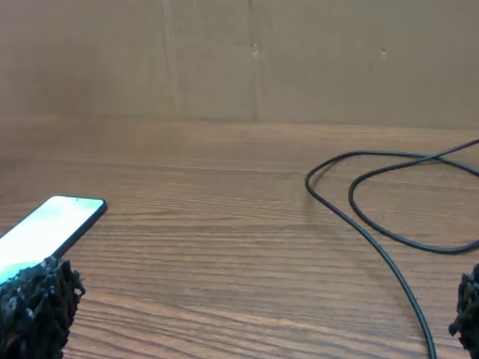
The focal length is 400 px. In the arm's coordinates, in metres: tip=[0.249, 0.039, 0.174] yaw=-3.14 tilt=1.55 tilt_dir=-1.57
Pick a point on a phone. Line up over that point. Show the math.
Phone: at (46, 233)
Where the gripper would land: below the image
Error right in the image ≈ -0.243 m
Error up in the image ≈ 0.247 m
Image right, in the arm's axes = (cos(yaw), sin(yaw)) = (cos(-3.14), sin(-3.14)) = (-1.000, -0.002)
Image up, in the arm's axes = (-sin(yaw), cos(yaw)) = (0.002, -1.000)
Move = error right × image right + error up × image up = -0.243 × (-1.000, -0.002) + 0.247 × (0.002, -1.000) = (0.243, -0.247) m
Goal = tip + move = (0.249, 0.039) + (0.243, -0.247) = (0.492, -0.208) m
Length of the move = √(0.243² + (-0.247)²) = 0.346 m
Lined up before moving (within 0.02 m)? 0.346 ≥ 0.02, so no
